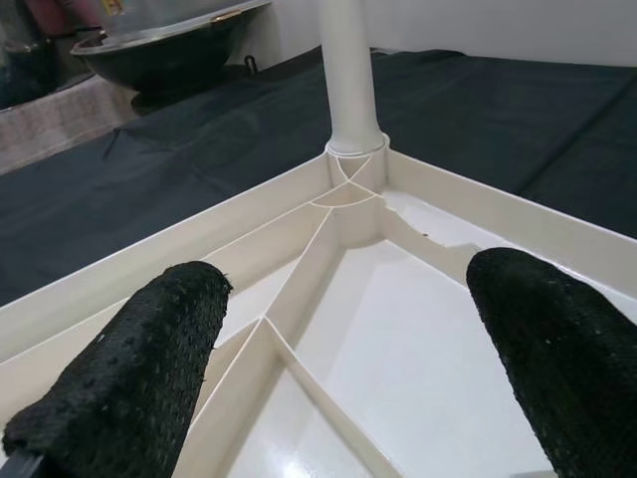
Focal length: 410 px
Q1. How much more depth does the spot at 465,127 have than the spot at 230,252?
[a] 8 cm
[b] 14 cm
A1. [b]

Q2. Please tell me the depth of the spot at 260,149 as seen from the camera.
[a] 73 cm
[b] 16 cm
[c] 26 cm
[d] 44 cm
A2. [d]

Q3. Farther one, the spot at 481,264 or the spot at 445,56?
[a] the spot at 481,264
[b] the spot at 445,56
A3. [b]

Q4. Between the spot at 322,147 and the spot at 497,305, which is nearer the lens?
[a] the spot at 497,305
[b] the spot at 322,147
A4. [a]

